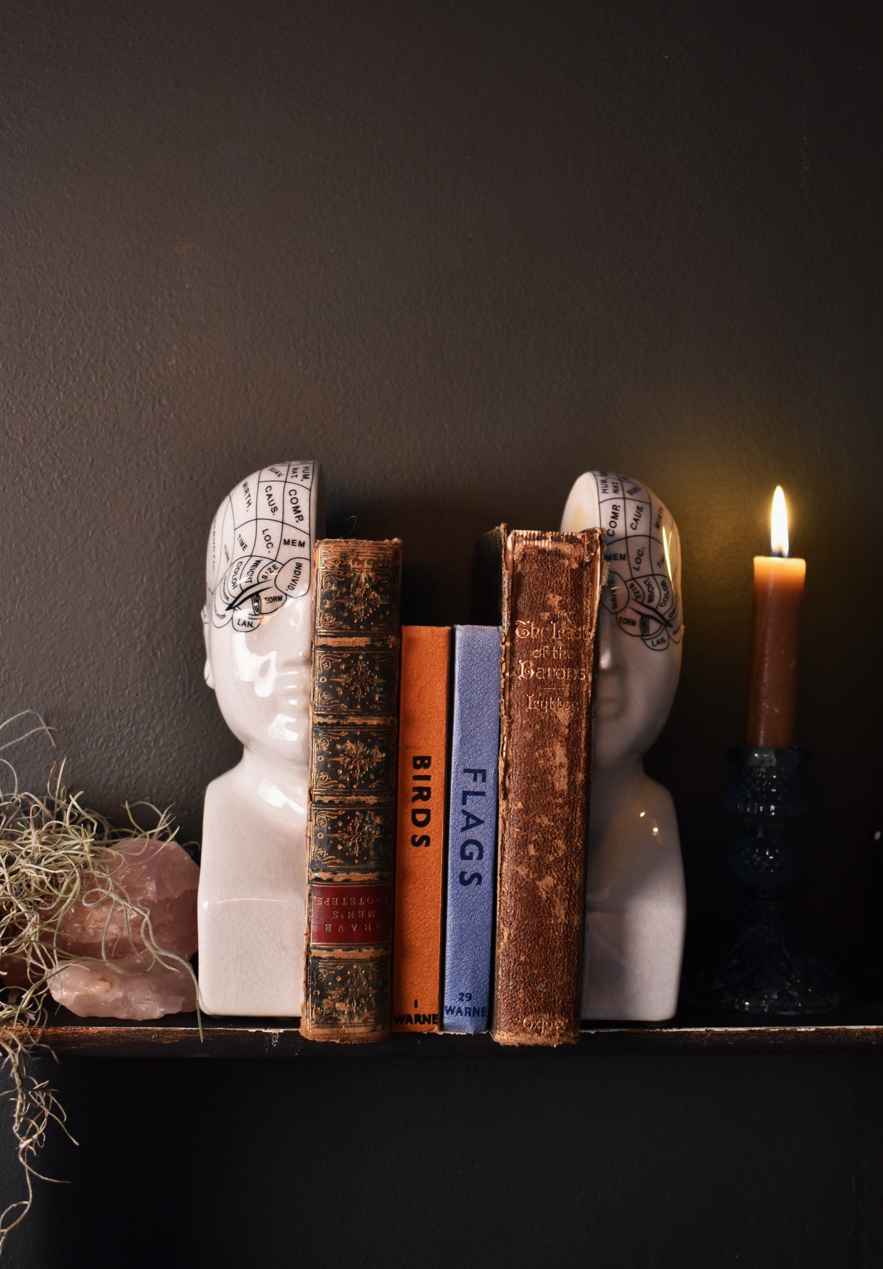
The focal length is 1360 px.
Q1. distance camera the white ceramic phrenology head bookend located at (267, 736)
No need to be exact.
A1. The depth is 0.50 metres.

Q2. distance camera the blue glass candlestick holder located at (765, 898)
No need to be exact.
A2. The depth is 0.55 metres.

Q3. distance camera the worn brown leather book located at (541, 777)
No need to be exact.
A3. The depth is 0.47 metres.

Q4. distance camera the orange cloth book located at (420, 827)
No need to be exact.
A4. The depth is 0.48 metres.

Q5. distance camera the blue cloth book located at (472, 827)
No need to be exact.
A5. The depth is 0.48 metres.

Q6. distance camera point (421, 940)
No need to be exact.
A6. The depth is 0.48 metres.

